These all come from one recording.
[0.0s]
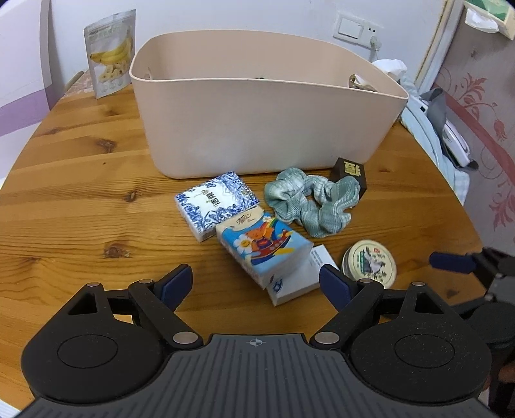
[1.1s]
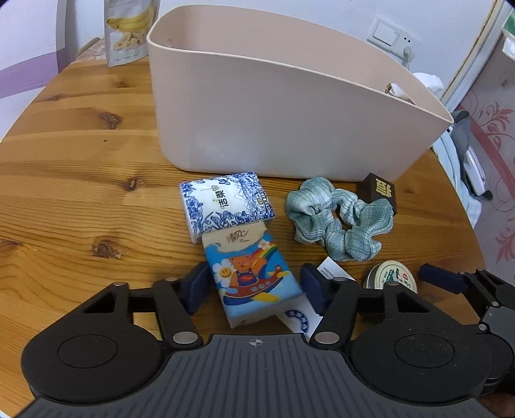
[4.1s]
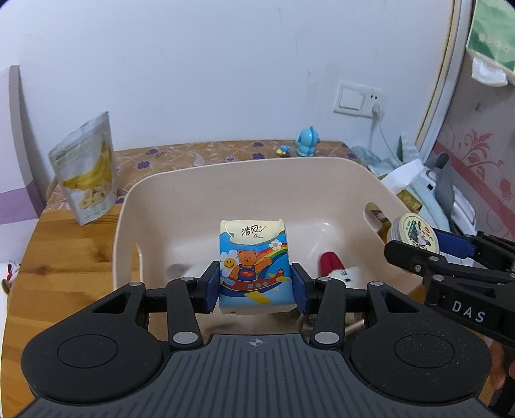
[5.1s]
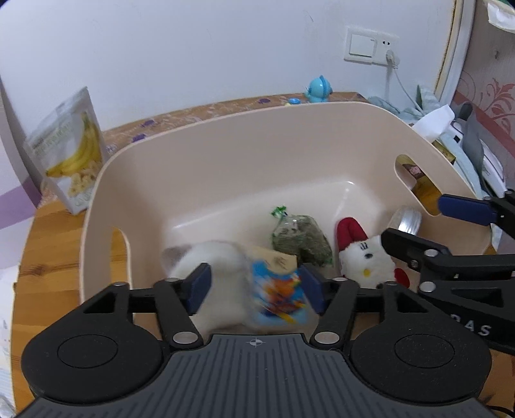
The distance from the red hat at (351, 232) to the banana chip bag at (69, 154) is 362 millimeters.
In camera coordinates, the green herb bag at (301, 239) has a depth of 224 millimeters.
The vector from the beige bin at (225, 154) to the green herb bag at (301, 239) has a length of 112 millimeters.
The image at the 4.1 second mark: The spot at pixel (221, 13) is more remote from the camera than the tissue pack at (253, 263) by 213 millimeters.
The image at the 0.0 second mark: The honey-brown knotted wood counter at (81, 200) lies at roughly 212 millimeters from the camera.
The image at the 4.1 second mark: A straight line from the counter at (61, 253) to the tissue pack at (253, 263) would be 332 millimeters long.
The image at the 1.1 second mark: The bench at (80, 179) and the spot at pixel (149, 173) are 71 millimeters apart.
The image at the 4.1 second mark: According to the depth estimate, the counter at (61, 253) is 277 millimeters from the camera.
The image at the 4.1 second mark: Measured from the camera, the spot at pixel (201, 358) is 52 millimeters away.
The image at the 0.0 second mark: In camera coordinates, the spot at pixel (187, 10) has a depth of 417 millimeters.
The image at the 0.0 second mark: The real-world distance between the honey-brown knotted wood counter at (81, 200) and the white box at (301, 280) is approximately 239 millimeters.
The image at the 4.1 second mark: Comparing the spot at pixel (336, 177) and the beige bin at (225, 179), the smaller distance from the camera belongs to the beige bin at (225, 179).
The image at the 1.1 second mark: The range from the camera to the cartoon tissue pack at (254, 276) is 138 millimeters.
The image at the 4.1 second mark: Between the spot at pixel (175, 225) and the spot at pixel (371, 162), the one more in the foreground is the spot at pixel (175, 225).
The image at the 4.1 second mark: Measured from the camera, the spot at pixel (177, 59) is 402 millimeters away.
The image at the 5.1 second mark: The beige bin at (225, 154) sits 233 millimeters from the camera.
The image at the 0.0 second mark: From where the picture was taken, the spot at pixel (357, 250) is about 198 millimeters away.
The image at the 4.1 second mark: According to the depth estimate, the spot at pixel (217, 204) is 299 millimeters from the camera.
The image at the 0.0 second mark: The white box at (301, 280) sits 180 millimeters from the camera.
